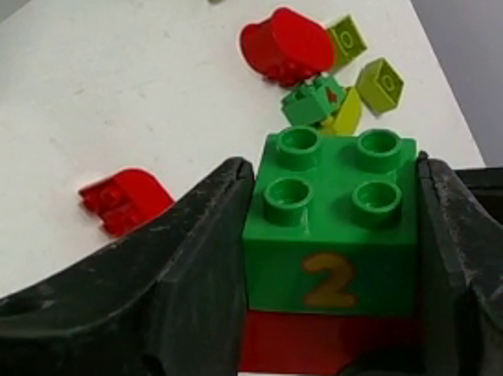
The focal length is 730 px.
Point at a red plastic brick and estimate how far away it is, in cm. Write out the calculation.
Location: (129, 198)
Endpoints: (97, 215), (157, 183)
Size in the image = sqrt((157 - 97)**2 + (215 - 183)**2) = 68 px
True size ~ 3.6 cm
Depth = focal length * true size / size in the image = 730 * 3.6 / 68 = 38.6 cm
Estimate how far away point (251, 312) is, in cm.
13.5
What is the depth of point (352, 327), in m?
0.135
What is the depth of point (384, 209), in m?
0.127
